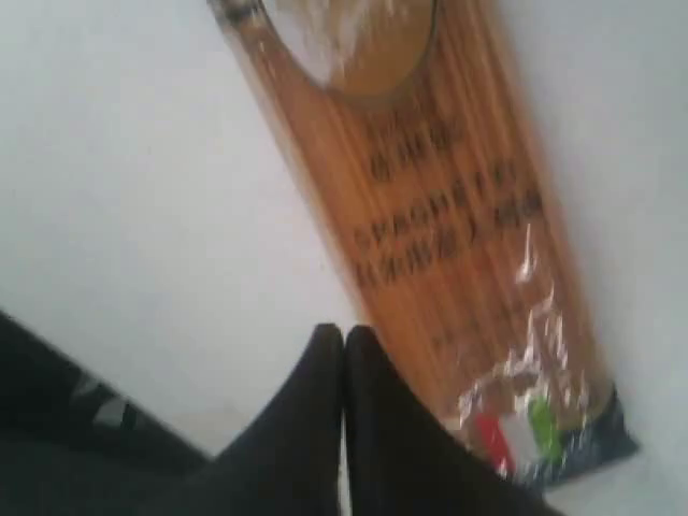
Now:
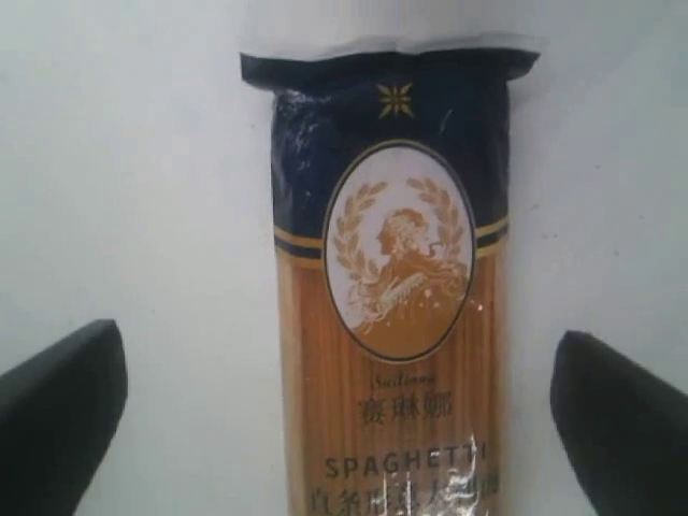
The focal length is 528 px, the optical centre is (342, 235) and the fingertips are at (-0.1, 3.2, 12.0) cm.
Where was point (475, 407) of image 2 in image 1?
[490, 123]
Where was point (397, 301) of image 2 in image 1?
[359, 26]
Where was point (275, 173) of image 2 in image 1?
out of view
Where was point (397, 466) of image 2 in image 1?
[425, 213]
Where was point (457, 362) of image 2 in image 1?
[453, 77]
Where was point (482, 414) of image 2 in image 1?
[498, 127]
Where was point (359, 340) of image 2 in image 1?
[338, 90]
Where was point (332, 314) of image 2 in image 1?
[298, 72]
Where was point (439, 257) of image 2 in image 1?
out of view
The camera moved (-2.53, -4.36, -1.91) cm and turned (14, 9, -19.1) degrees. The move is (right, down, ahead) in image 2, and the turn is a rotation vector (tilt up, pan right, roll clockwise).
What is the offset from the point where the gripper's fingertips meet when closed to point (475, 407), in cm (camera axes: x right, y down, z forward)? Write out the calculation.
In image 1: (490, 123)
Lens distortion: small
With the camera's turn undone = (490, 123) rotated by (-14, -9, 19.1) degrees = (410, 292)
Parallax in y = 292 − 407 = -115 px
Pixels from centre = 292 − 235 = 57 px
Depth = (focal length × move down − pixels from centre × move ahead) / parallax = (528 × (-4.36) − 57 × (-1.91)) / (-115) = (-2302.08 − (-108.87)) / (-115) = -2193.21 / (-115) = 19.1 cm
Right of the camera = (x − centre x) × depth / focal length = (475 − 342) × 19.1 / 528 = 4.8 cm
Down from the camera = (y − centre y) × depth / focal length = (407 − 235) × 19.1 / 528 = 6.2 cm
Offset = (right, down, depth) − fingertips = (4.8, 6.2, 19.1) − (-0.1, 3.2, 12.0) = (4.9, 3.0, 7.1) cm
Between the fingers? no
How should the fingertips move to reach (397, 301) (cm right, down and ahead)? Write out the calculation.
In image 1: (359, 26)
Lens distortion: small
With the camera's turn undone = (359, 26) rotated by (-14, -9, 19.1) degrees = (321, 165)
Parallax in y = 165 − 301 = -136 px
Pixels from centre = 165 − 235 = -70 px
Depth = (focal length × move down − pixels from centre × move ahead) / parallax = (528 × (-4.36) − (-70) × (-1.91)) / (-136) = (-2302.08 − 133.7) / (-136) = -2435.78 / (-136) = 17.9 cm
Right of the camera = (x − centre x) × depth / focal length = (397 − 342) × 17.9 / 528 = 1.9 cm
Down from the camera = (y − centre y) × depth / focal length = (301 − 235) × 17.9 / 528 = 2.2 cm
Offset = (right, down, depth) − fingertips = (1.9, 2.2, 17.9) − (-0.1, 3.2, 12.0) = (2.0, -1.0, 5.9) cm
Between the fingers? no
